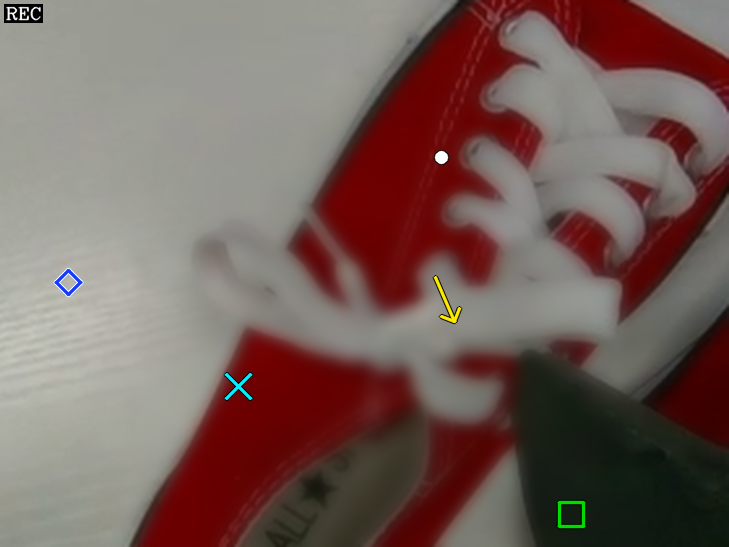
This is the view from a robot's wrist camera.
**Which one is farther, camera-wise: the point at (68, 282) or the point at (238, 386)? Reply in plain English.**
The point at (68, 282), I'd say.

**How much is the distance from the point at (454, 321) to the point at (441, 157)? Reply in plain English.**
I get 2.4 inches.

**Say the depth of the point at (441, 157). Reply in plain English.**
Close to 9.7 inches.

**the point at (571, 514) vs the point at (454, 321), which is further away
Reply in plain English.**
Farther: the point at (454, 321)

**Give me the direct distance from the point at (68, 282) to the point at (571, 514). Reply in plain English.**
Just about 7.7 inches.

